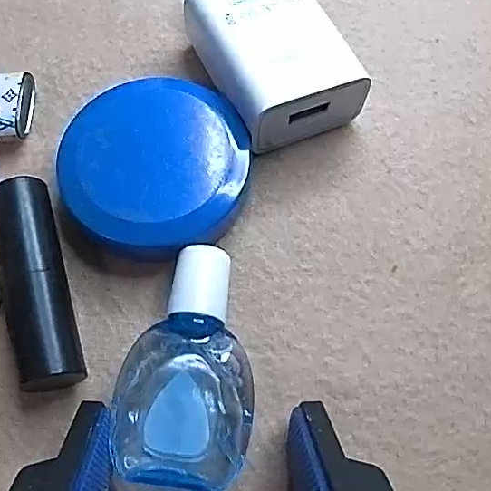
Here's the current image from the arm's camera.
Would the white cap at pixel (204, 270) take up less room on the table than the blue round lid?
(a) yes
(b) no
a
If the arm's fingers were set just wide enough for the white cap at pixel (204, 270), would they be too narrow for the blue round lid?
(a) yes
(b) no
a
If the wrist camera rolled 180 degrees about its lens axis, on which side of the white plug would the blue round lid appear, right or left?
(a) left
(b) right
b
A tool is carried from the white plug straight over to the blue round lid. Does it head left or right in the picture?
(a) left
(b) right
a
